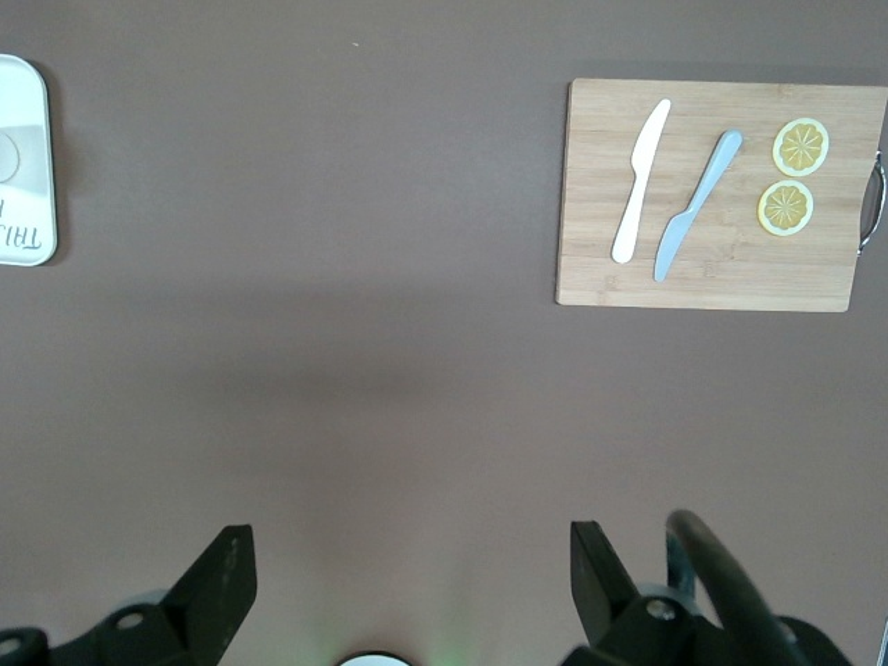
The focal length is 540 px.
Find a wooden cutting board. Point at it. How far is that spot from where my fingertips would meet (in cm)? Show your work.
Where the fingertips would meet: pixel (411, 530), depth ≈ 16.4 cm
Wooden cutting board: pixel (729, 267), depth ≈ 59.2 cm
Forward = object depth - fingertip depth = 59.2 - 16.4 = 42.8 cm
Right of the fingertips ≈ 32.3 cm
Down from the fingertips ≈ -13.5 cm
Straight-line distance = sqrt(forward^2 + right^2 + down^2) = sqrt(42.8^2 + 32.3^2 + (-13.5)^2) = 55.3 cm
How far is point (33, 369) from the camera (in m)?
0.636
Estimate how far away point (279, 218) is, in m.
0.598
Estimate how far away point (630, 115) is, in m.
0.559
